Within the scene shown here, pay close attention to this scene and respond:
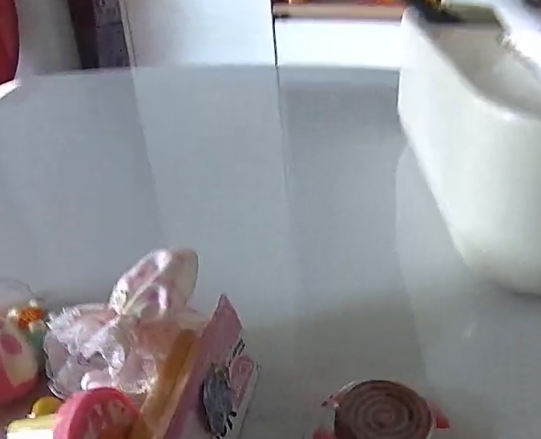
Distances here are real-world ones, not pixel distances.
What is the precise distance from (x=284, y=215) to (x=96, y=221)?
4.82 inches

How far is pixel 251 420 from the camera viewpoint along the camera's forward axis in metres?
0.230

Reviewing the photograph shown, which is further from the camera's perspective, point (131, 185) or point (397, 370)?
point (131, 185)

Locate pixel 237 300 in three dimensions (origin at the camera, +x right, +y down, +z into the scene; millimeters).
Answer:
(-16, 41, 298)

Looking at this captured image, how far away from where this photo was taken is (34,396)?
0.240 m

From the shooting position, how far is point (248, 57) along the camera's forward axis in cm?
147.1

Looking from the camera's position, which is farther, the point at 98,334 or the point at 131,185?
the point at 131,185

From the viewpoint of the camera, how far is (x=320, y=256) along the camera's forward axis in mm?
326

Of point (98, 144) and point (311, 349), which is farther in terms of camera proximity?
point (98, 144)

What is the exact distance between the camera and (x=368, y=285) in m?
0.304

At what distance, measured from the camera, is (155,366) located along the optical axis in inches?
7.86

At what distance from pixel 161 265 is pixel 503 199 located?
6.48 inches

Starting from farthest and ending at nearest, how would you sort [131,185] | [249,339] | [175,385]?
[131,185] > [249,339] > [175,385]

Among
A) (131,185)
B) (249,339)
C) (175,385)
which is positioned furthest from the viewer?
(131,185)

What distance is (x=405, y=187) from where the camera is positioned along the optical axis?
384mm

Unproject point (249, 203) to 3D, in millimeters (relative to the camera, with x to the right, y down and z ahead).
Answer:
(-13, -11, 381)

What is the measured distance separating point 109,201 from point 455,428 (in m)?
0.274

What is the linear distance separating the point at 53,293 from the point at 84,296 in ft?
0.068

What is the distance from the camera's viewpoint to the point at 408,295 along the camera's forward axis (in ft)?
0.972

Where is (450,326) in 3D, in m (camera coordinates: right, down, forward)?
(0.087, 0.050, 0.276)

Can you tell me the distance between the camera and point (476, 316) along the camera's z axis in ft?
0.923

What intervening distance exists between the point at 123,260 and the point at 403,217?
0.167 meters

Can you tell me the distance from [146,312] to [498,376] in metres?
0.155
